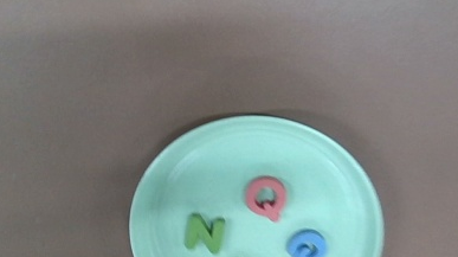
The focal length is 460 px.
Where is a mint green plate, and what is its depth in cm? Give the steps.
Location: (201, 173)
Edges: (129, 229), (382, 229)
Span in pixels = 382 - 129 = 253 px
True span ~ 19.8 cm
Distance = focal length * true span / span in pixels = 460 * 19.8 / 253 = 36.0 cm
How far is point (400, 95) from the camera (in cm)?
34.6
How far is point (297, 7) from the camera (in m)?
0.324
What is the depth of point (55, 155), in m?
0.361
